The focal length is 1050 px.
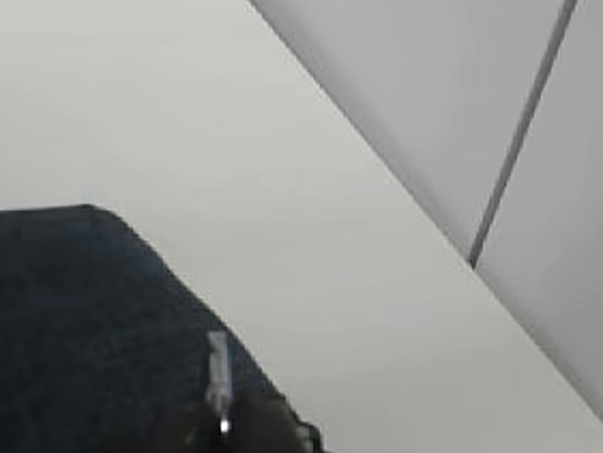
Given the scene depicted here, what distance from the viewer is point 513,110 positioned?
43.1 centimetres

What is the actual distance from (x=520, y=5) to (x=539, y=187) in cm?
7.1

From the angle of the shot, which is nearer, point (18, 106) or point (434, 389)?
point (434, 389)

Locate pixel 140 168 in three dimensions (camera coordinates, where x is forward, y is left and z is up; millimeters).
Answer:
(486, 75, 27)

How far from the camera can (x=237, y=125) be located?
1.710 ft

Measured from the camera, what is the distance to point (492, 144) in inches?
17.61

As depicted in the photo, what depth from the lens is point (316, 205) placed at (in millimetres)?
484

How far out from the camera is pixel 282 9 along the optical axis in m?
0.611

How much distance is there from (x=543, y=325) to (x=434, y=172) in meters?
0.093

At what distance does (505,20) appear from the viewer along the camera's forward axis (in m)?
0.426

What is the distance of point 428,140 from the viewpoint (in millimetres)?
492

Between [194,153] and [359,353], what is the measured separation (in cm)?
13.9

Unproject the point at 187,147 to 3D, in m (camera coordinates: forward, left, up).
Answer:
(0.503, 0.055, 0.038)

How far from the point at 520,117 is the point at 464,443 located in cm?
13.1

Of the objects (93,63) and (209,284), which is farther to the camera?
(93,63)

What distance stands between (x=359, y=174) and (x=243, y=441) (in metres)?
0.404

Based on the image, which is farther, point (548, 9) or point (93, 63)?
point (93, 63)

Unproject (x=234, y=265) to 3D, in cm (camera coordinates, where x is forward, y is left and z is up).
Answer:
(44.5, 2.8, -1.6)

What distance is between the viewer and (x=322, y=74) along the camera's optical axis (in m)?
0.576

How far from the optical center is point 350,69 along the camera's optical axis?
549 mm

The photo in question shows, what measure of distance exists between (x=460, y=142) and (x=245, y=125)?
11.2 centimetres
